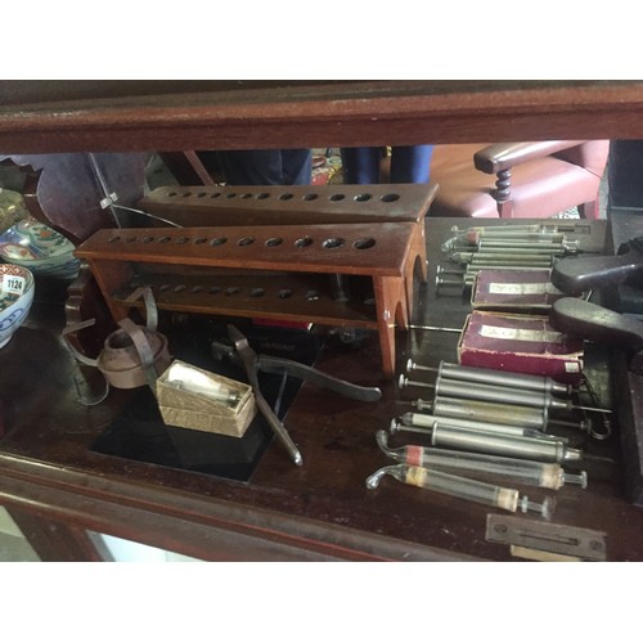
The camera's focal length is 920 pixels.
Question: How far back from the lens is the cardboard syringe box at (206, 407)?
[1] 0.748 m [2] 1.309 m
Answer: 1

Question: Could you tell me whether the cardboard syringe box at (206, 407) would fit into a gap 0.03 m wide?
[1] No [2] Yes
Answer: 1

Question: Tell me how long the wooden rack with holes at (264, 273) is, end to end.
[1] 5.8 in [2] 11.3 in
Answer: 2

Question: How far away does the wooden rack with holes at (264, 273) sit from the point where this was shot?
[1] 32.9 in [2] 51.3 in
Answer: 1

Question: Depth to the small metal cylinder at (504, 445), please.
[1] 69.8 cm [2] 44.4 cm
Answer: 1

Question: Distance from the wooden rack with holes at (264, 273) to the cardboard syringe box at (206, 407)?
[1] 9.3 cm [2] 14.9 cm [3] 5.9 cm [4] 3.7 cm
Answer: 2

